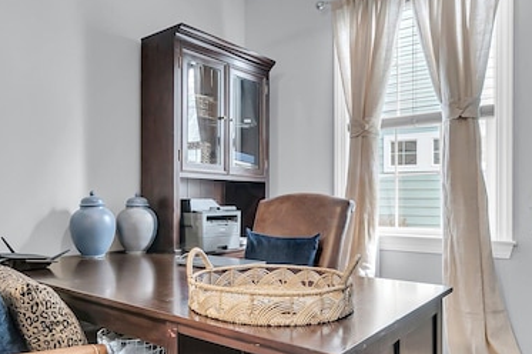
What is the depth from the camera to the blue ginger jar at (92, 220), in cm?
231.6
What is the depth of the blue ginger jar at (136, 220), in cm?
255.1
